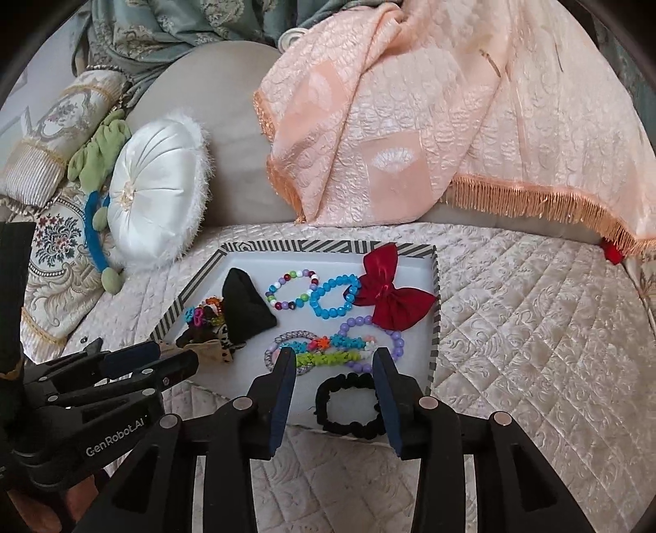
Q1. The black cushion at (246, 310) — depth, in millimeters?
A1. About 268 mm.

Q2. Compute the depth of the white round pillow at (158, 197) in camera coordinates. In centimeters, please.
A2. Its depth is about 39.7 cm.

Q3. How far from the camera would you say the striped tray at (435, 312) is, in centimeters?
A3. Roughly 22.8 cm.

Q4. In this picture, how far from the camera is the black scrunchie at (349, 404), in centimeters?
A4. 20.4 cm, roughly.

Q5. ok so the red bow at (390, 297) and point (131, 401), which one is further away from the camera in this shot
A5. The red bow at (390, 297).

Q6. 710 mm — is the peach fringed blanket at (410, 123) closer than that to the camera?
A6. yes

